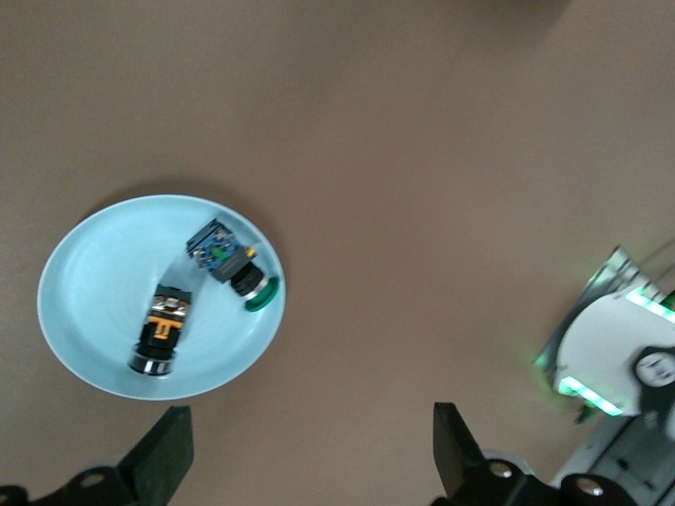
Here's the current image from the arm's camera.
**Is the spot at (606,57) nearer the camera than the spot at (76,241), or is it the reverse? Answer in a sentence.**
In the comparison between the spot at (606,57) and the spot at (76,241), the closer to the camera is the spot at (76,241).

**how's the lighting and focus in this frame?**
Soft indoor light, mostly sharp

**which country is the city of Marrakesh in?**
Marrakesh is in Morocco.

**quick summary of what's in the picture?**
A light blue plate holding two small dark cylindrical devices sits on a brown surface, with black gripper fingers at the bottom edge and a white and grey device with green lights on the right.

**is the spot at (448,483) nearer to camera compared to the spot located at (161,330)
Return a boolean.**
True

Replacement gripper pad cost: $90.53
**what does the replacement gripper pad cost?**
$90.53

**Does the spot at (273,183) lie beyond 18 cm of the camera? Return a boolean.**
True

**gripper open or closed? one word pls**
Open

